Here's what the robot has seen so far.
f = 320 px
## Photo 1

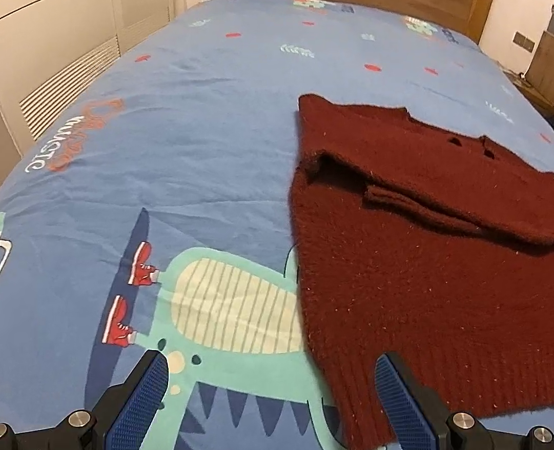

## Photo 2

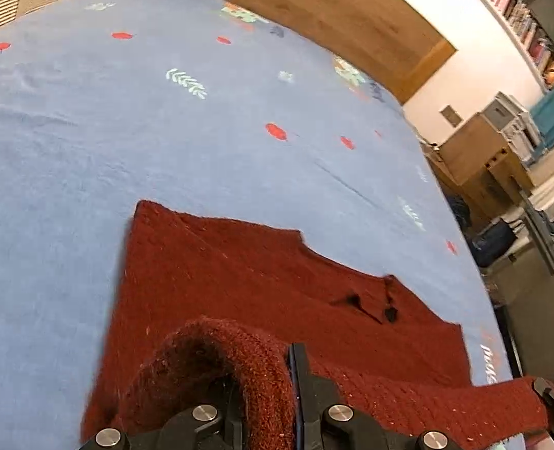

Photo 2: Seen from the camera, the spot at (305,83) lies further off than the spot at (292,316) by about 543 millimeters.
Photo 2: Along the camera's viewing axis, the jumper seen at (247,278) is 296 millimeters out.
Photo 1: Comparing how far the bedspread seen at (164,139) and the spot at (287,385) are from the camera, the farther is the bedspread seen at (164,139).
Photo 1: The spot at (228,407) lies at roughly 213 millimeters from the camera.
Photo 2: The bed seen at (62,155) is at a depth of 283 millimeters.
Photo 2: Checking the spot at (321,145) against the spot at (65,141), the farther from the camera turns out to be the spot at (321,145).
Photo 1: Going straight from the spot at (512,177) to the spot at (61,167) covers 678 millimeters.
